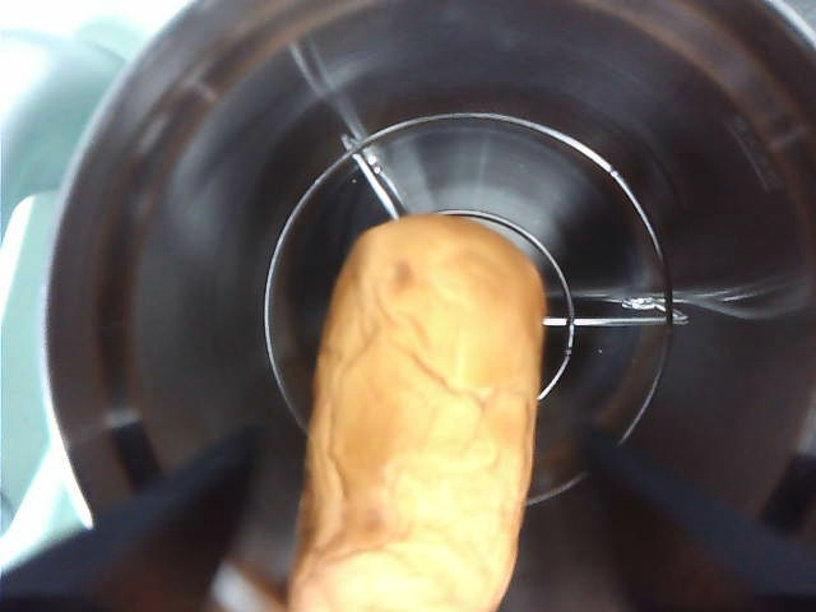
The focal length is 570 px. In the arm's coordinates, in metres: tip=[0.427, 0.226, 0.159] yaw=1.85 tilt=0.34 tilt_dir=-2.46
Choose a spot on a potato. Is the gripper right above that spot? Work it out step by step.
Potato: at (427, 422)
Spot straight below the gripper: (422, 442)
Offset right in the image ≈ 0.002 m
Offset up in the image ≈ 0.009 m
Image right, in the arm's axes = (cos(yaw), sin(yaw)) = (cos(1.85), sin(1.85)) = (-0.276, 0.961)
Image up, in the arm's axes = (-sin(yaw), cos(yaw)) = (-0.961, -0.276)
Move = offset right × image right + offset up × image up = 0.002 × (-0.276, 0.961) + 0.009 × (-0.961, -0.276) = (-0.009, -0.001) m
Target = tip + move = (0.427, 0.226) + (-0.009, -0.001) = (0.418, 0.225) m
Distance to move = √((-0.009)² + (-0.001)²) = 0.009 m
Lined up (within 0.02 m)? 0.009 < 0.02, so yes
